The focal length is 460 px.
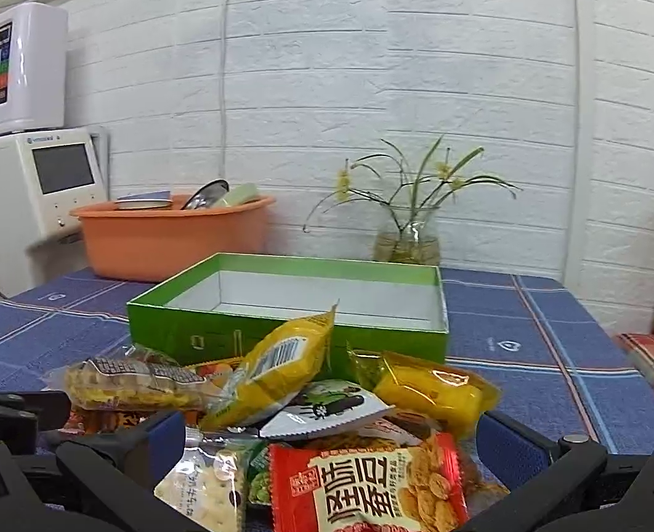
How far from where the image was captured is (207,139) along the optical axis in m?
0.88

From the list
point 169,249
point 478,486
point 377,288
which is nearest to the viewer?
point 478,486

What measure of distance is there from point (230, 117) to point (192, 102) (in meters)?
0.10

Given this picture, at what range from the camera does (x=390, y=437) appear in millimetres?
259

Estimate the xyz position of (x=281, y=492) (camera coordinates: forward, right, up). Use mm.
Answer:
(224, -25, -120)

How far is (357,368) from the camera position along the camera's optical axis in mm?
328

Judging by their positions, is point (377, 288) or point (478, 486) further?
point (377, 288)

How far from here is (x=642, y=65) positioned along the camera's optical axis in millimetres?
642

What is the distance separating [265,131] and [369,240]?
0.937 feet

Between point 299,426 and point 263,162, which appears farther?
point 263,162

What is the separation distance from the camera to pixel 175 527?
0.187ft

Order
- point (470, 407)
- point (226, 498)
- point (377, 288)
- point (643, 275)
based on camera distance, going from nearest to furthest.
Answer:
1. point (226, 498)
2. point (470, 407)
3. point (377, 288)
4. point (643, 275)

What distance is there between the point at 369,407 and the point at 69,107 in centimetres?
104.2

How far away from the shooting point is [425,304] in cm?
54.4

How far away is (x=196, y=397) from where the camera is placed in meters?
0.27

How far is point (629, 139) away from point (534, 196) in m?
0.22

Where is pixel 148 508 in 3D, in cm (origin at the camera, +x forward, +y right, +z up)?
(6.1, -2.8, -3.7)

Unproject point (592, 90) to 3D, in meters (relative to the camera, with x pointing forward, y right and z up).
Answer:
(0.680, 0.469, 0.323)

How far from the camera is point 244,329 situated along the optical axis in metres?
0.37

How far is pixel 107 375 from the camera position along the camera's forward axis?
9.70 inches

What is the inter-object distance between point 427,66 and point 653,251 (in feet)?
1.79

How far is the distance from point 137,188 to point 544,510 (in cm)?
101.3

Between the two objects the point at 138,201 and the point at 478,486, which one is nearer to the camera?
the point at 478,486
